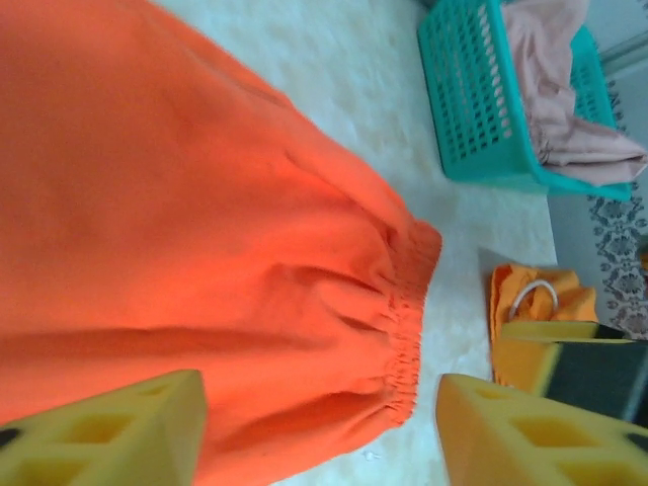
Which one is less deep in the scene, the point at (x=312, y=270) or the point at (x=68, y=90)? the point at (x=68, y=90)
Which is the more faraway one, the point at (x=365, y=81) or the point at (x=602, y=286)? the point at (x=602, y=286)
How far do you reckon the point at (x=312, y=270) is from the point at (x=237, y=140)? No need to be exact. 9 cm
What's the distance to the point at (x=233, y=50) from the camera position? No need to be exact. 29 cm
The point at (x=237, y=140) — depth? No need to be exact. 24 cm
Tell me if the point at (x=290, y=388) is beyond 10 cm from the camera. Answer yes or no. yes
